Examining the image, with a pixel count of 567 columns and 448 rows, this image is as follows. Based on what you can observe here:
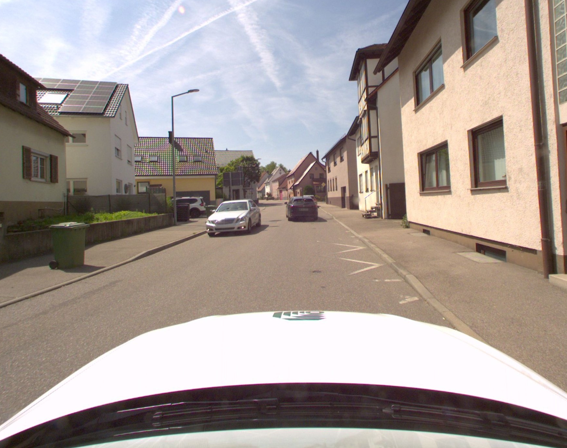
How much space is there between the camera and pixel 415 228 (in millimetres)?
11387

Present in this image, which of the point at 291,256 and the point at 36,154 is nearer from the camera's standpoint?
the point at 291,256

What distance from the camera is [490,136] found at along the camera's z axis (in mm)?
6636

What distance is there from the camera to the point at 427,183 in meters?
9.95

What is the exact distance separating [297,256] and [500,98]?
5331mm

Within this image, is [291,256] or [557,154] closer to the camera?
[557,154]

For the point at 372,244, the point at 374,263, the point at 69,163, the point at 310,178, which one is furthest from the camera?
the point at 310,178

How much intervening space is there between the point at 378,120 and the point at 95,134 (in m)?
17.0

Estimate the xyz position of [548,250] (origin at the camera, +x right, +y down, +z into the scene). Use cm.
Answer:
(397, 39, 464)

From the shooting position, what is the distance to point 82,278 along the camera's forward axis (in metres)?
7.13

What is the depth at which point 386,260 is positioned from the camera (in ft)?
22.4

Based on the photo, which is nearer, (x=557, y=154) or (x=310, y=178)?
(x=557, y=154)

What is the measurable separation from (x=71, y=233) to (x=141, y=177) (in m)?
25.3

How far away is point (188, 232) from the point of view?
1473 centimetres

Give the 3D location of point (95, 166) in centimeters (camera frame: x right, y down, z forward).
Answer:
(-1151, -357, 1951)

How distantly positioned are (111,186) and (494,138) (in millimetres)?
20270

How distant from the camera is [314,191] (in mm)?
65259

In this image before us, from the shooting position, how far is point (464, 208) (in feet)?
24.3

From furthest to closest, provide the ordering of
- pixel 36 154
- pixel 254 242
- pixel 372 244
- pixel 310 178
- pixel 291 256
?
pixel 310 178 → pixel 36 154 → pixel 254 242 → pixel 372 244 → pixel 291 256

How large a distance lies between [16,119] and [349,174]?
23.2 metres

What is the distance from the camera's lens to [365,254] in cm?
777

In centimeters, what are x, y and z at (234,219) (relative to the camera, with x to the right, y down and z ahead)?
(-206, -22, 1362)

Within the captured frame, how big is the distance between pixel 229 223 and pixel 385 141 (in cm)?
921
